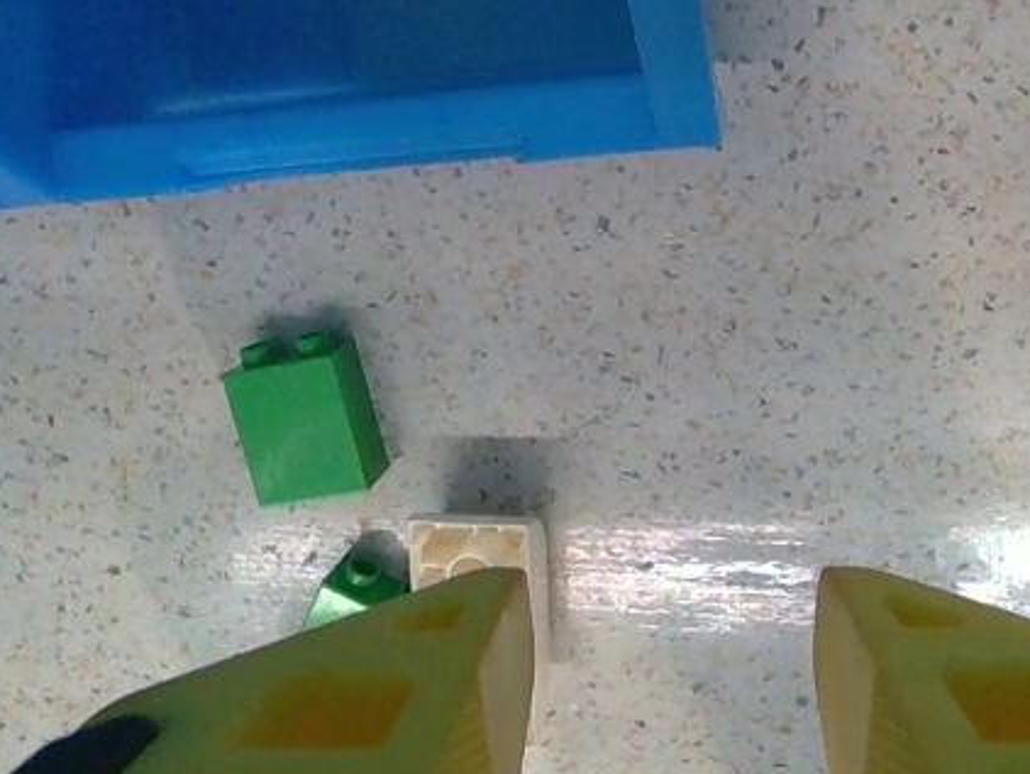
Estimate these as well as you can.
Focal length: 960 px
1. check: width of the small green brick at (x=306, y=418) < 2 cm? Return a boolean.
false
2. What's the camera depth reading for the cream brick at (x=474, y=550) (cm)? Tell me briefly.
The camera is 24.3 cm from the cream brick at (x=474, y=550).
